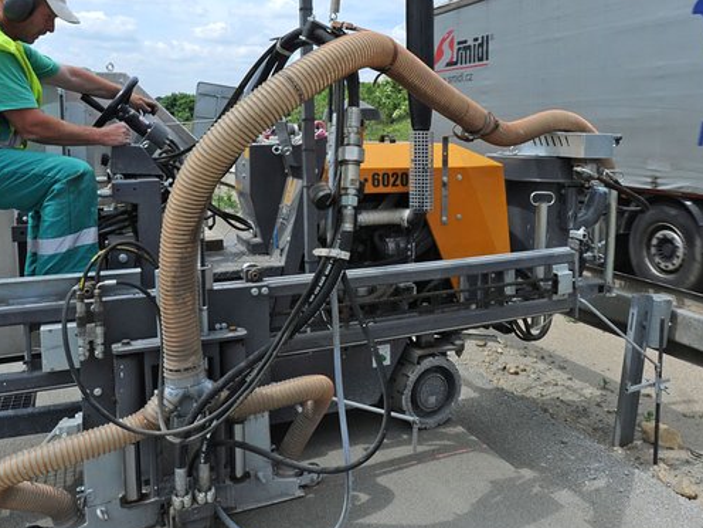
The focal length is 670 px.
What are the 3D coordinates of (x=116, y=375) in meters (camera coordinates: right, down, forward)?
(-0.92, 0.43, 2.59)

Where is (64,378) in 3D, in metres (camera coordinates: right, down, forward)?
(-1.11, 0.44, 2.55)

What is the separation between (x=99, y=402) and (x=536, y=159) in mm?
2647

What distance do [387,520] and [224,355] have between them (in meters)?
1.04

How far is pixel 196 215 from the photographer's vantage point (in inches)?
84.3

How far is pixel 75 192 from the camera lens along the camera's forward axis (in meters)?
2.70

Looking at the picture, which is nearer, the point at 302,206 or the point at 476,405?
the point at 302,206

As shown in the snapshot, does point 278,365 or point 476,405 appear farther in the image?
point 476,405

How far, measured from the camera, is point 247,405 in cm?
270

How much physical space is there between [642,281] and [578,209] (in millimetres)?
4482

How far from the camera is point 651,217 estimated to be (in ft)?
25.1

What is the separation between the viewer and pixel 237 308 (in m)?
2.78

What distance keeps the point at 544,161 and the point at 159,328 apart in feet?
7.75

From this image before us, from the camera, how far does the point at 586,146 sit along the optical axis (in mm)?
3554

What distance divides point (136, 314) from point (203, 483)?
0.71 meters

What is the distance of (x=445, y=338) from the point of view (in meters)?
3.82

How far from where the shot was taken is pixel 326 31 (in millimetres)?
2651

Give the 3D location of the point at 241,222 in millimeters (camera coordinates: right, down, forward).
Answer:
(-750, -285, 4470)

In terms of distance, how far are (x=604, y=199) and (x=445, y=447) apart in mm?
1624

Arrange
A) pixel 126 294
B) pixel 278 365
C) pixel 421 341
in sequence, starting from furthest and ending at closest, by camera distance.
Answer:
pixel 421 341 > pixel 278 365 > pixel 126 294

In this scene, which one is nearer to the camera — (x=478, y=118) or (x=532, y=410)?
(x=478, y=118)

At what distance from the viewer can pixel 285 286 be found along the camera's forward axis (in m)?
2.85

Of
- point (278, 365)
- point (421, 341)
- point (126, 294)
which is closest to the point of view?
point (126, 294)
